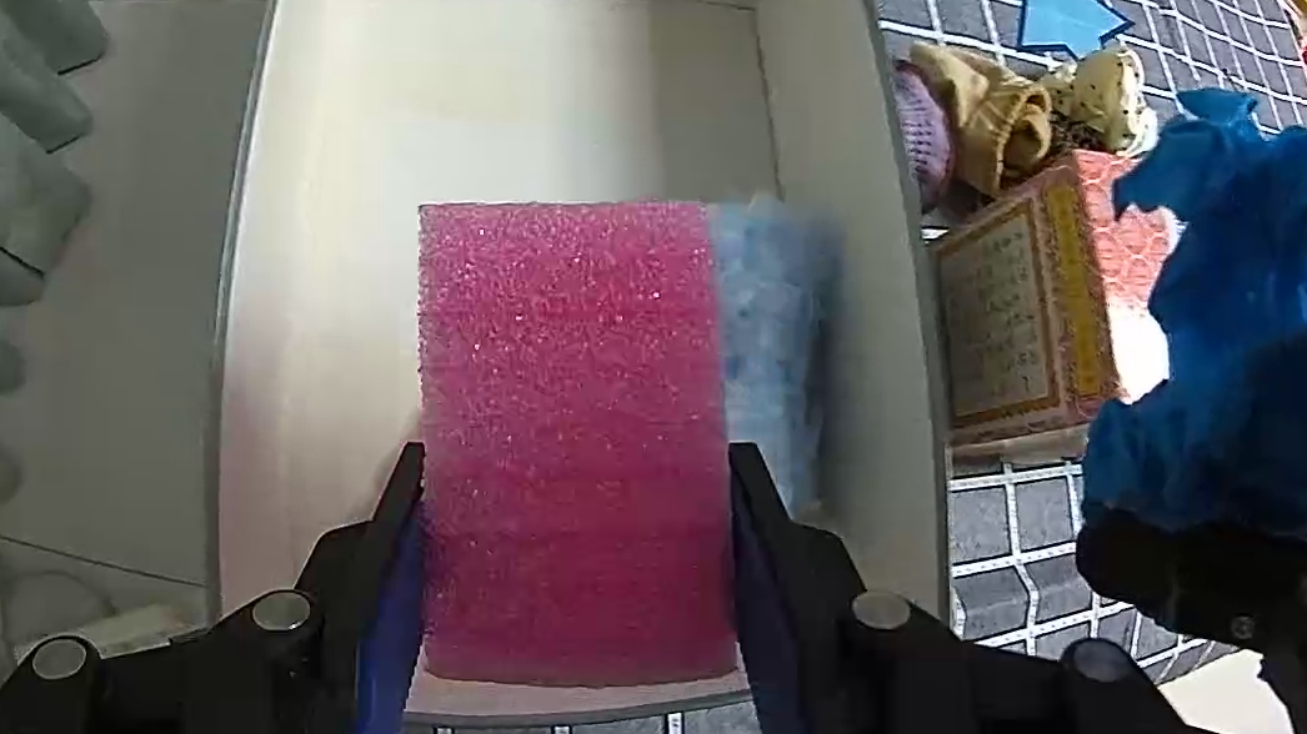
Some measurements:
Checking the white box at pixel [496, 15] against the pink sponge, the one with less depth is the pink sponge.
